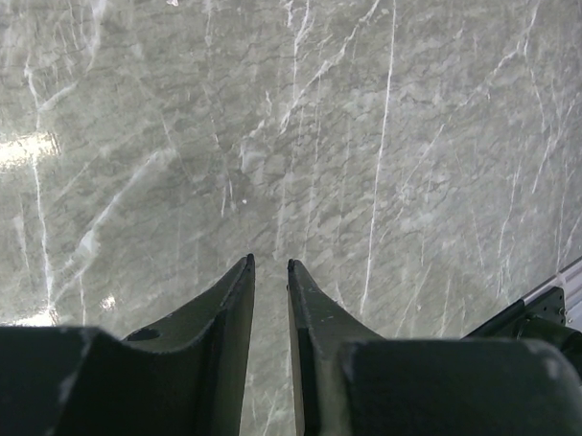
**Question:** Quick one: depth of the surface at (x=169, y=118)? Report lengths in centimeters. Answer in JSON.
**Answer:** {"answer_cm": 28.0}

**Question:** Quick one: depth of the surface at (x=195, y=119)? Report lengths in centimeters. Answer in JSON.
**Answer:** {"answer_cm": 28.9}

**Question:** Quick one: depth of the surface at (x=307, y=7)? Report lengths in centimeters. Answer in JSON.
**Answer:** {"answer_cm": 32.3}

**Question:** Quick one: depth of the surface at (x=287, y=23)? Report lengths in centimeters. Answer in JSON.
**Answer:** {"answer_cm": 31.6}

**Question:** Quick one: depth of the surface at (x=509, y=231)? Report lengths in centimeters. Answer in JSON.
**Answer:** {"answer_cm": 49.3}

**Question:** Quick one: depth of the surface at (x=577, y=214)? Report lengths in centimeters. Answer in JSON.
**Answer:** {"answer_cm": 56.9}

